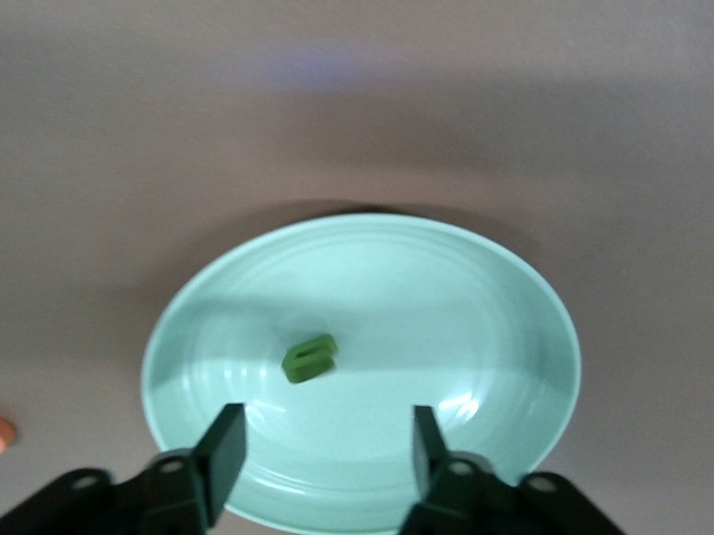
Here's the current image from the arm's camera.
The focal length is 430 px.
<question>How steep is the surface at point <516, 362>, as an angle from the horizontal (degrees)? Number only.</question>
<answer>21</answer>
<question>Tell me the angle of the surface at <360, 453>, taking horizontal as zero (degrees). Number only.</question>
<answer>0</answer>
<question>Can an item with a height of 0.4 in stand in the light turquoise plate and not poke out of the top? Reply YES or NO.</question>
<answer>YES</answer>
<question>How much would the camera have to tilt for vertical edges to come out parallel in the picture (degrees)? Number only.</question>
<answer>61</answer>
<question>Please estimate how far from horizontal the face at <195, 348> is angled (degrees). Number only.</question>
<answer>39</answer>
